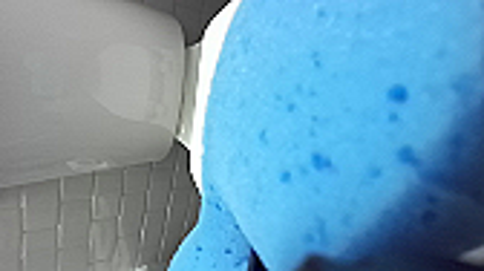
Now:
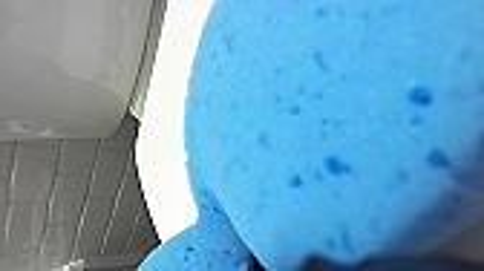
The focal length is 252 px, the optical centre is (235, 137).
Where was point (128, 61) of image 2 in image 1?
[170, 102]
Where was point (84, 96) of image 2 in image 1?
[144, 132]
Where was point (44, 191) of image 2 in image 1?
[113, 210]
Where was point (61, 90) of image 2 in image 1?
[129, 130]
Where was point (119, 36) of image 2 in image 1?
[163, 86]
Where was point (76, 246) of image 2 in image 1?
[139, 254]
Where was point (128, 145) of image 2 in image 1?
[171, 165]
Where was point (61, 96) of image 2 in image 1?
[129, 134]
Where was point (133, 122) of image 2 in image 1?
[173, 145]
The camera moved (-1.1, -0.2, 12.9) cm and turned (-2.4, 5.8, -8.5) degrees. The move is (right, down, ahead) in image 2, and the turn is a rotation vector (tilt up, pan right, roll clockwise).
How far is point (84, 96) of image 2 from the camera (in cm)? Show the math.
Same point in image 1: (144, 132)
Lens distortion: small
Corrected for the turn = (144, 132) rotated by (2.4, -5.8, 8.5) degrees = (116, 105)
Parallax in x = 116 - 84 = 32 px
Pixels from centre = 116 - 235 = -119 px
Depth = (focal length · move right - pixels from centre · move ahead) / parallax = (252 · (-1.1) - (-119) · 12.9) / 32 = (-277.2 - (-1535.1)) / 32 = 1257.9 / 32 = 39.3 cm
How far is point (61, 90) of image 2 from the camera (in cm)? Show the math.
Same point in image 1: (129, 130)
Lens distortion: small
Corrected for the turn = (129, 130) rotated by (2.4, -5.8, 8.5) degrees = (100, 100)
Parallax in x = 100 - 61 = 39 px
Pixels from centre = 100 - 235 = -135 px
Depth = (focal length · move right - pixels from centre · move ahead) / parallax = (252 · (-1.1) - (-135) · 12.9) / 39 = (-277.2 - (-1741.5)) / 39 = 1464.3 / 39 = 37.5 cm
